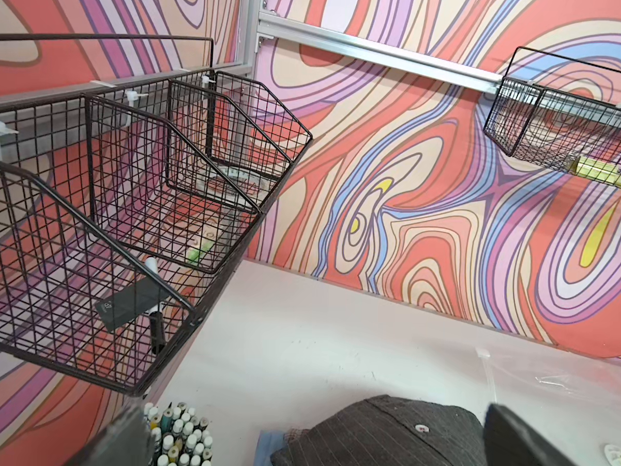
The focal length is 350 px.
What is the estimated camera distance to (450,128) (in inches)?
25.61

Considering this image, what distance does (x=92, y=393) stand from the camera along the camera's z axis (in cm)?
43.6

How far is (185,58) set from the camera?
0.448 m

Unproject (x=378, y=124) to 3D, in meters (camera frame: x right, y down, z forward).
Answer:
(0.131, -0.197, 0.666)

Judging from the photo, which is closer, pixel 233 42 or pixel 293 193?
pixel 233 42

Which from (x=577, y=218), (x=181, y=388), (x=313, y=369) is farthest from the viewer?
(x=577, y=218)

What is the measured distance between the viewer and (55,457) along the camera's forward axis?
39.4 centimetres

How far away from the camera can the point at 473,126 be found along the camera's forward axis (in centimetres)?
64.4

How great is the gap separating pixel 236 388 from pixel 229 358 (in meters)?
0.055

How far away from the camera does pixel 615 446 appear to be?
57.5 centimetres

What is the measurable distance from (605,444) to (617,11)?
66.2cm

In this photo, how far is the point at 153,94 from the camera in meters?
0.343

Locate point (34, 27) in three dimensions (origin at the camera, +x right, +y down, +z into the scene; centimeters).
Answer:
(-19.5, -13.6, 24.5)

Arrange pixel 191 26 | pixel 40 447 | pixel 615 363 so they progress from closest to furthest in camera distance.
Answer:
pixel 40 447 → pixel 191 26 → pixel 615 363

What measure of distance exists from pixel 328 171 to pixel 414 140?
0.179m

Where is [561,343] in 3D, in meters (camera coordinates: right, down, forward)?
(0.580, 0.237, 0.794)

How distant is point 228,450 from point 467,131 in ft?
2.066

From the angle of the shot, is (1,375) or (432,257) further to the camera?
(432,257)

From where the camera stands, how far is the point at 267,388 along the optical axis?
0.535 m

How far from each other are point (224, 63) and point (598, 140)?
2.175 ft

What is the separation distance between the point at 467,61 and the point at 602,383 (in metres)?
0.658

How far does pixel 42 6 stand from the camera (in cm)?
24.7

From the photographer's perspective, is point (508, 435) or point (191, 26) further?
point (191, 26)
